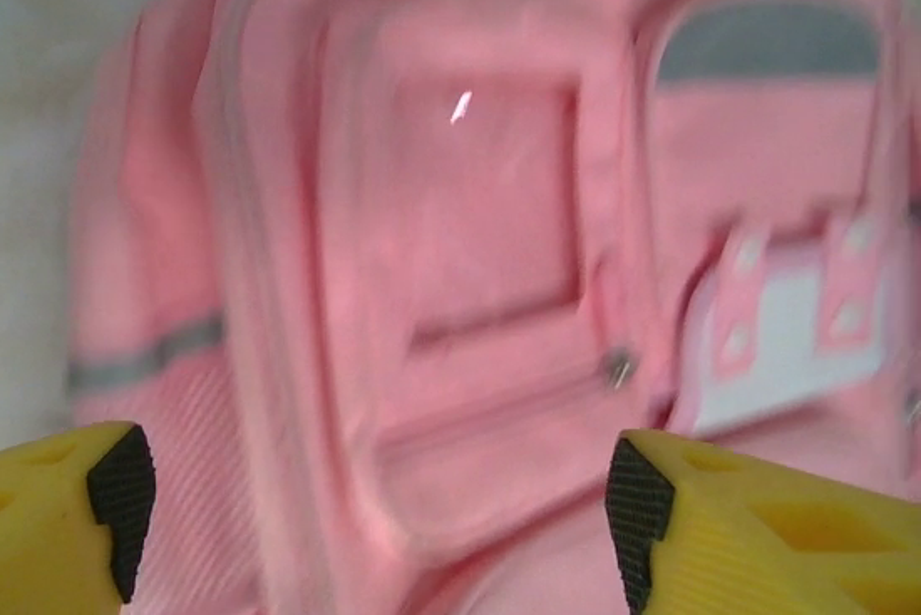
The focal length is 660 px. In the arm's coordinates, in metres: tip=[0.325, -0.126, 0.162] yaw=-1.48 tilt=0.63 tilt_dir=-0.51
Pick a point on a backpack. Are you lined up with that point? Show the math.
Backpack: at (486, 196)
Where the gripper would land if lowered straight down: (261, 368)
Gap right in the image ≈ 0.067 m
Gap up in the image ≈ 0.046 m
Image right, in the arm's axes = (cos(yaw), sin(yaw)) = (cos(-1.48), sin(-1.48)) = (0.091, -0.996)
Image up, in the arm's axes = (-sin(yaw), cos(yaw)) = (0.996, 0.091)
Move = gap right × image right + gap up × image up = 0.067 × (0.091, -0.996) + 0.046 × (0.996, 0.091) = (0.052, -0.063) m
Target = tip + move = (0.325, -0.126) + (0.052, -0.063) = (0.377, -0.189) m
Length of the move = √(0.052² + (-0.063)²) = 0.082 m
Lined up (within 0.02 m)? 0.082 ≥ 0.02, so no
